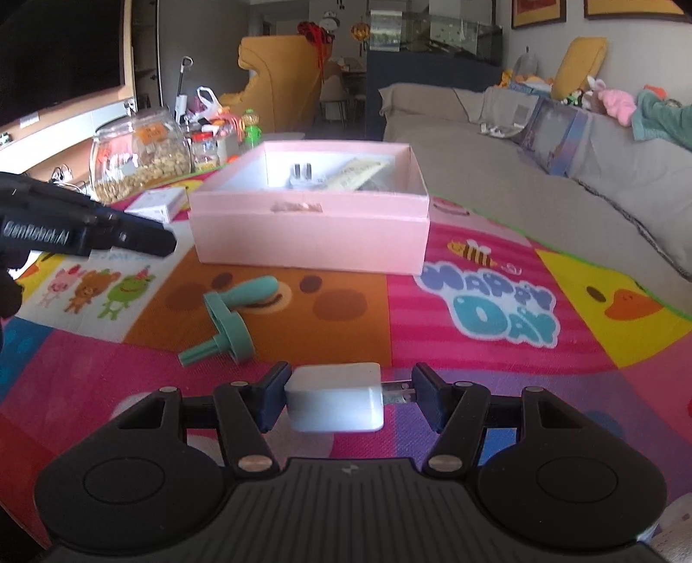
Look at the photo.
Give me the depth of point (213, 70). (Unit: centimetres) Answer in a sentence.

Relative to the camera, point (213, 70) sits at a depth of 303.3 cm.

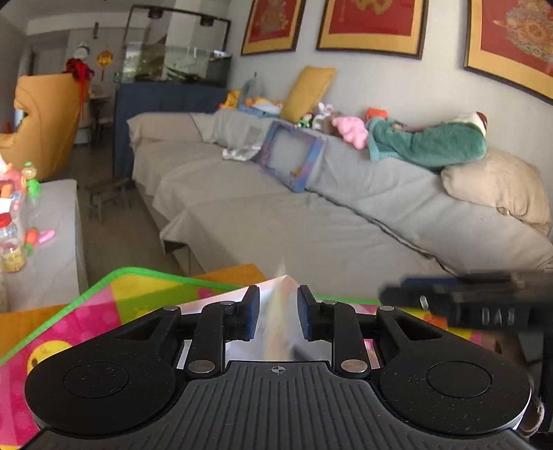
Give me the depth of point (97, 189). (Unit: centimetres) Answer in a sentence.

Relative to the camera, point (97, 189) sits at a depth of 133.1 cm.

